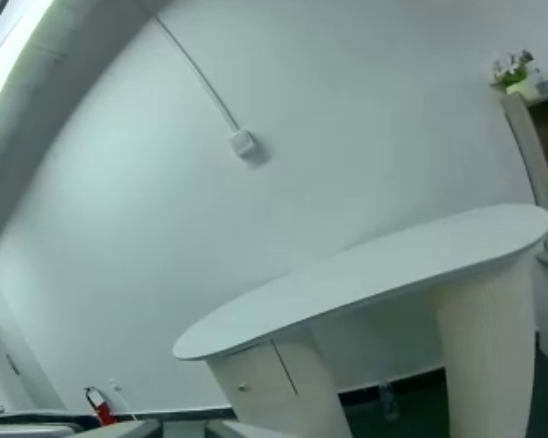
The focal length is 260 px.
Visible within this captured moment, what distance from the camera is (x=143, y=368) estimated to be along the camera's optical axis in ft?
4.65

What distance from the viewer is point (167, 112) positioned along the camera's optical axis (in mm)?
1229

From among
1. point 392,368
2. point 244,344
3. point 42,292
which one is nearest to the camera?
point 244,344

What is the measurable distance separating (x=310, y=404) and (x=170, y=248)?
0.99 m

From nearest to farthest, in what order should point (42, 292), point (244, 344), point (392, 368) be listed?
point (244, 344) → point (392, 368) → point (42, 292)

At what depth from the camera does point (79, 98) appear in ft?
4.40

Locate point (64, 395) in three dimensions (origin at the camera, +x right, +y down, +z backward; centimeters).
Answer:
(-218.3, 185.0, -171.5)

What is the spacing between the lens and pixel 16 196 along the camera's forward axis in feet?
5.14

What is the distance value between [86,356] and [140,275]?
1095 millimetres

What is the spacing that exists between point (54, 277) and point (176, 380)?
4.339 ft

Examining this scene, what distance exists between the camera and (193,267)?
1.27 m

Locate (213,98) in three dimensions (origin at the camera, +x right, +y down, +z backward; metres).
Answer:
(-0.237, -0.548, -1.168)

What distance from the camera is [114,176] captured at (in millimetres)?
1331

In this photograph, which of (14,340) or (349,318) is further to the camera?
(14,340)

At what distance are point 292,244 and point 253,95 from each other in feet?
2.14

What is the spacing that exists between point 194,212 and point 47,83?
1524 millimetres

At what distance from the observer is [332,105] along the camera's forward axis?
1081mm

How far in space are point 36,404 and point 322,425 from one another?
4039 mm

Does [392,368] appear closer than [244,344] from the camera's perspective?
No

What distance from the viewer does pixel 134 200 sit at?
1.31 metres

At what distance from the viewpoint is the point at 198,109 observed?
3.922ft

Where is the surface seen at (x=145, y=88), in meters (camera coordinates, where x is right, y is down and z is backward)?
(-0.603, -0.717, -1.244)
